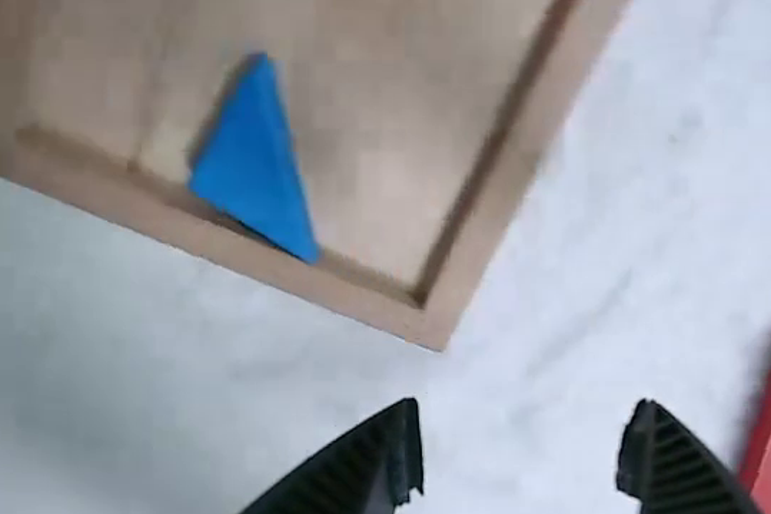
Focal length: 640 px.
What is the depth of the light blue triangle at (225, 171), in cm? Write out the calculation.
Actual size ≈ 2.6 cm
Endpoints: (187, 181), (295, 155)
Size in pixels = √((295 - 187)² + (181 - 155)²) = 111 px
Distance = focal length · actual size / size in pixels = 640 · 2.6 / 111 = 15.0 cm
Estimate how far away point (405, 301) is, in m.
0.167
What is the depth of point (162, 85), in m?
0.148
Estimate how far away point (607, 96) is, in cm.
14.9
